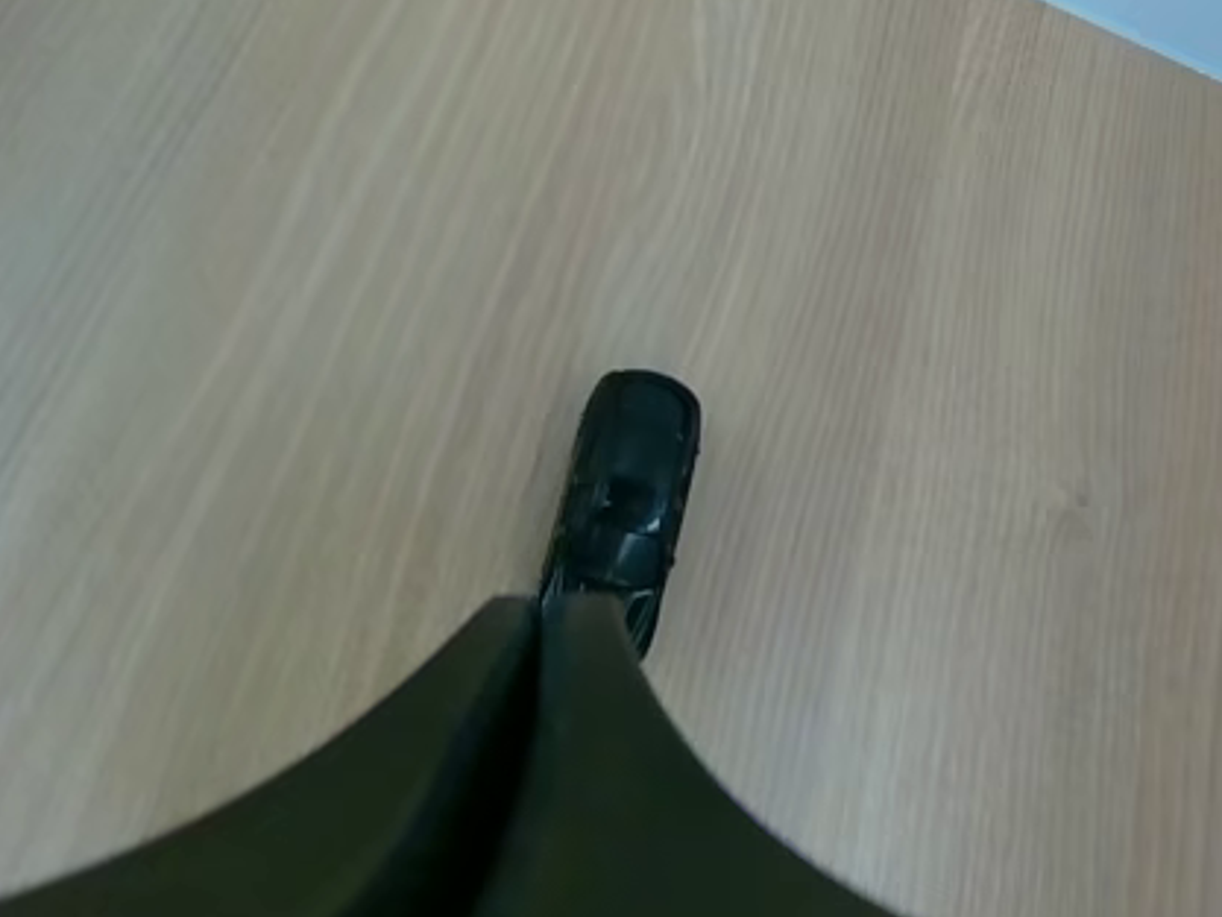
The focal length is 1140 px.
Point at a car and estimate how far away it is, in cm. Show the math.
Position in the image: (628, 470)
Endpoints: (565, 493), (682, 521)
Apparent size = √((682 − 565)² + (521 − 493)²) = 120 px
Real size ≈ 2.7 cm
Depth = focal length × real size ÷ apparent size = 1140 × 2.7 ÷ 120 = 25.6 cm
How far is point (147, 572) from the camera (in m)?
0.24
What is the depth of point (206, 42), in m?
0.28
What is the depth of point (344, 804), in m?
0.07
